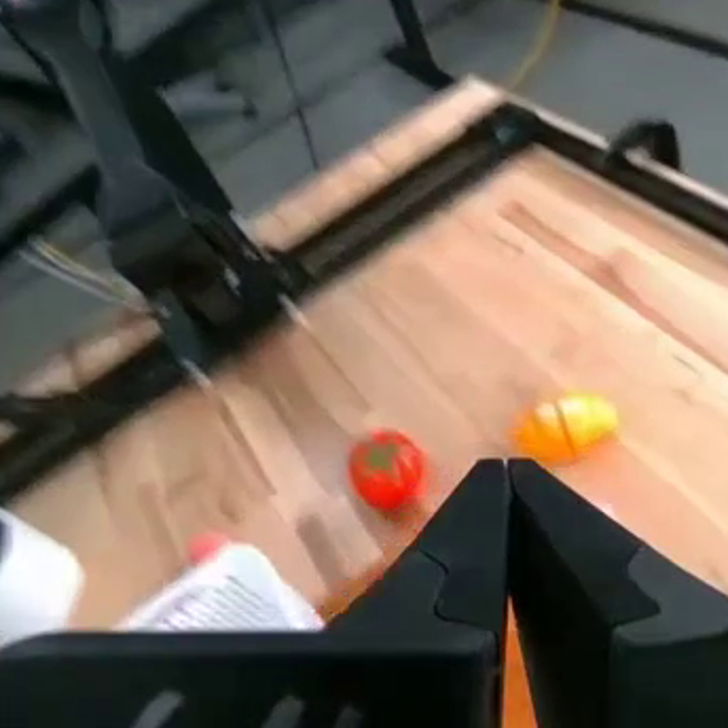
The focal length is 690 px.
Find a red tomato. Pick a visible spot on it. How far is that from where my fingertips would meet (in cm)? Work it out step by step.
Where the fingertips would meet: pixel (514, 486), depth ≈ 10.9 cm
Red tomato: pixel (384, 456), depth ≈ 47.2 cm
Forward = object depth - fingertip depth = 47.2 - 10.9 = 36.3 cm
Right of the fingertips ≈ -5.4 cm
Down from the fingertips ≈ 4.1 cm
Straight-line distance = √(forward² + right² + down²) = √(36.3² + (-5.4)² + 4.1²) = 36.9 cm
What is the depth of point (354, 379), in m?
0.588
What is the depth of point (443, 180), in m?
0.715
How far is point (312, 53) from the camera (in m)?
3.100
